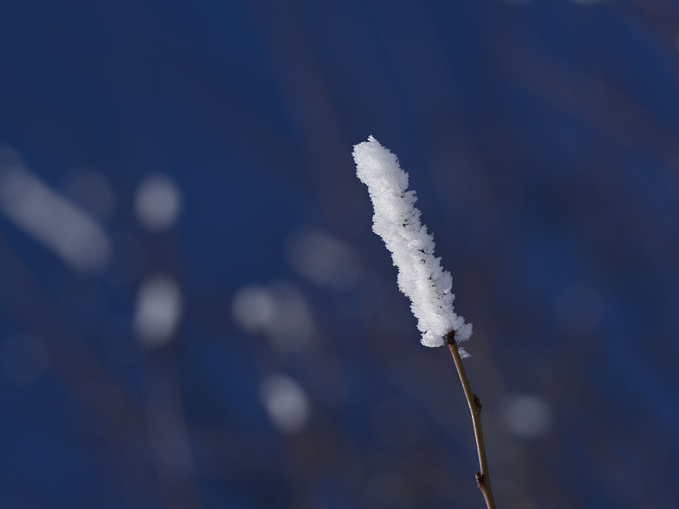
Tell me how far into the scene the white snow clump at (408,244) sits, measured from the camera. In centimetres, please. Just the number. 21.2
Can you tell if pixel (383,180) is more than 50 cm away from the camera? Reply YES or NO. NO
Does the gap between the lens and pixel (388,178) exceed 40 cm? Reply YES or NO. NO
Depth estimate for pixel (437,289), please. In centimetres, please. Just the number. 21.2
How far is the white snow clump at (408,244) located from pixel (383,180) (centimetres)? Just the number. 1.3
